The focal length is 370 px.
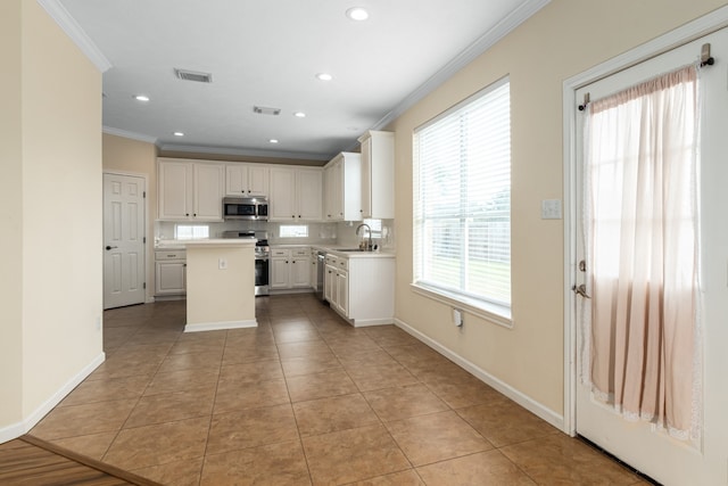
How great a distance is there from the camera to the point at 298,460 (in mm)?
1944

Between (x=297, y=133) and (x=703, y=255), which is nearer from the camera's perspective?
(x=703, y=255)

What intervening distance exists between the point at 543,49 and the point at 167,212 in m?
6.16

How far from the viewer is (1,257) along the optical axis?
6.93 ft

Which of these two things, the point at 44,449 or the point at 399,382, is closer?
the point at 44,449

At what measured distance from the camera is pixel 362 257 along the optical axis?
4.63 meters

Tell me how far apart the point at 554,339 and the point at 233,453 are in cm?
200

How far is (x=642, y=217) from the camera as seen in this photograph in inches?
69.2

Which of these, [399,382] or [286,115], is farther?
[286,115]

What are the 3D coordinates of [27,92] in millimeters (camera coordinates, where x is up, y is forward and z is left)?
(916, 2238, 2051)

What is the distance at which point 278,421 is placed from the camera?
2.34m

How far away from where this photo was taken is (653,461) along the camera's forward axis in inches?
69.3

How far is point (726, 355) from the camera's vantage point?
148cm

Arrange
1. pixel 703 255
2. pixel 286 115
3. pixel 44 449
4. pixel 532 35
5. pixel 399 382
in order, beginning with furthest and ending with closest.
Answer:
1. pixel 286 115
2. pixel 399 382
3. pixel 532 35
4. pixel 44 449
5. pixel 703 255

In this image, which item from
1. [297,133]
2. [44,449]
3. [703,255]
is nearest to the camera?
[703,255]

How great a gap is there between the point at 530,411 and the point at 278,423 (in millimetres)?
1670

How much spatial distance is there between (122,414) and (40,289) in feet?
3.20

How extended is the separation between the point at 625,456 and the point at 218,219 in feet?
21.2

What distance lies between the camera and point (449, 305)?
11.3ft

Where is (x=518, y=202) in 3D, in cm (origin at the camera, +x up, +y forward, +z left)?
(29, 260, -109)

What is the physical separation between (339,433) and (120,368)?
2.26m

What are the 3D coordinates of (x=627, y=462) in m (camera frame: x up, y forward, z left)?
(-1.13, 1.88, -1.35)

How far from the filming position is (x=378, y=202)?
15.7 ft
